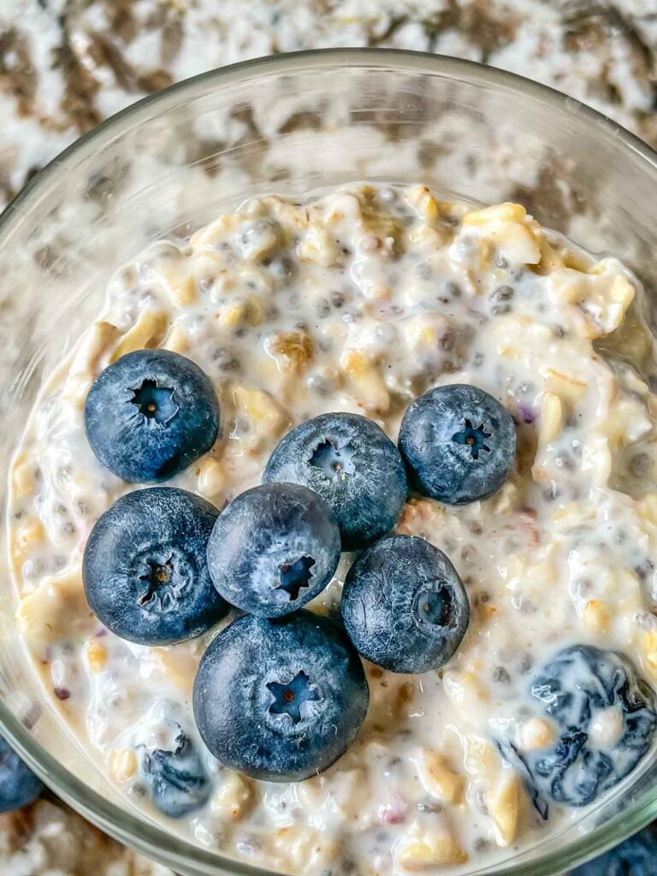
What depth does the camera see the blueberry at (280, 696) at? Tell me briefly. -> The camera is 15.6 cm from the blueberry at (280, 696).
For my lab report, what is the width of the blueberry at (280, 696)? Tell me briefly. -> Probably around 1.8 cm.
